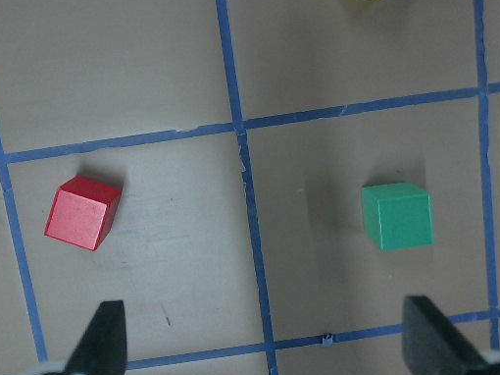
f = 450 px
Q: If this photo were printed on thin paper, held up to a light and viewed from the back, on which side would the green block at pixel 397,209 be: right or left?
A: left
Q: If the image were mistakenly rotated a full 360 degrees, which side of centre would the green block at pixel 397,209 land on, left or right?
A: right
